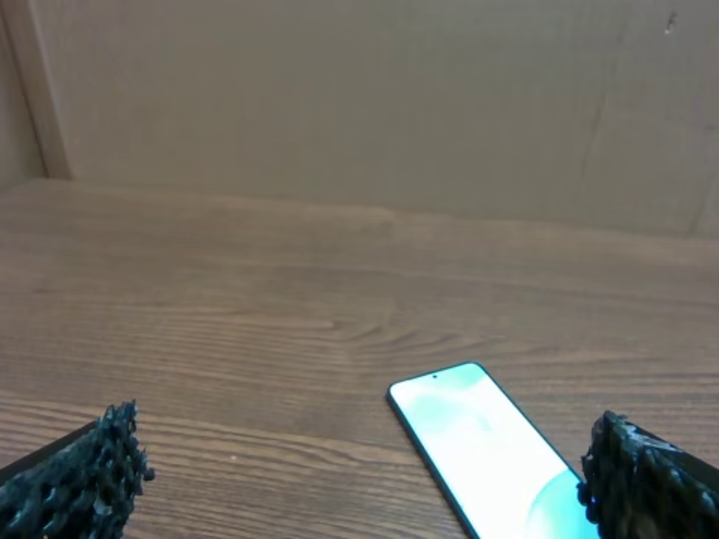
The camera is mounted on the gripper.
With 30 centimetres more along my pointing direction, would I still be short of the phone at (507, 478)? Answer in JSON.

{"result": false}

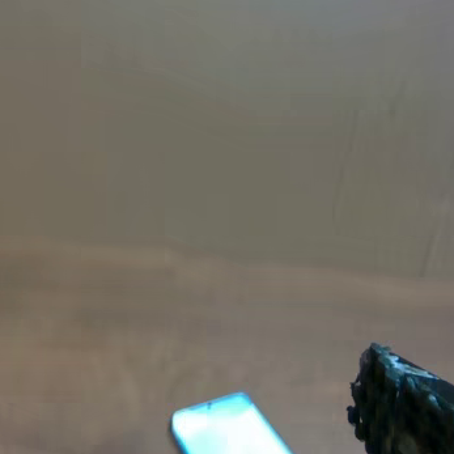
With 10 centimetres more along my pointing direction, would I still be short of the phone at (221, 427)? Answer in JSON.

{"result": true}

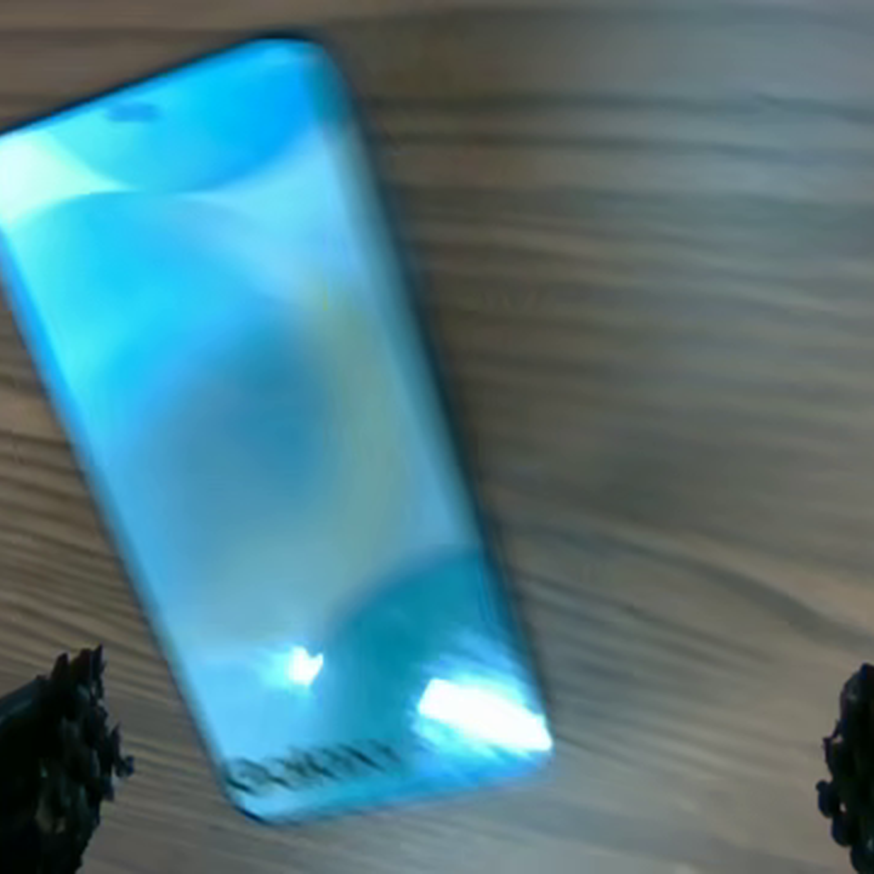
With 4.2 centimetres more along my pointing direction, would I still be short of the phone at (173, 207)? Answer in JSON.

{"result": true}

